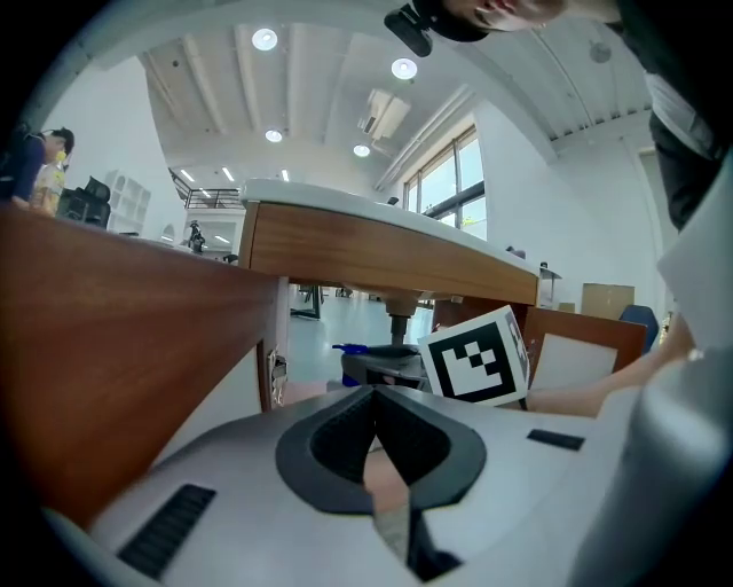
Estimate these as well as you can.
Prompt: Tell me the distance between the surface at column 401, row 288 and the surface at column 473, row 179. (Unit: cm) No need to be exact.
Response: Roughly 430 cm in a straight line.

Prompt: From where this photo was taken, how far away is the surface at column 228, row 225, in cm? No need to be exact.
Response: Around 473 cm.

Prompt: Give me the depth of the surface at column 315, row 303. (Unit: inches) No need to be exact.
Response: Looks like 70 in.

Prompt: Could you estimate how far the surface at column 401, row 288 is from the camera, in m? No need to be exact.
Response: Close to 0.19 m.

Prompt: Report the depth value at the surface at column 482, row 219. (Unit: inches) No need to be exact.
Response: It's roughly 112 in from the lens.

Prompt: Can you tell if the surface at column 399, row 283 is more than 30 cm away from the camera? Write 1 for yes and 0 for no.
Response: 0

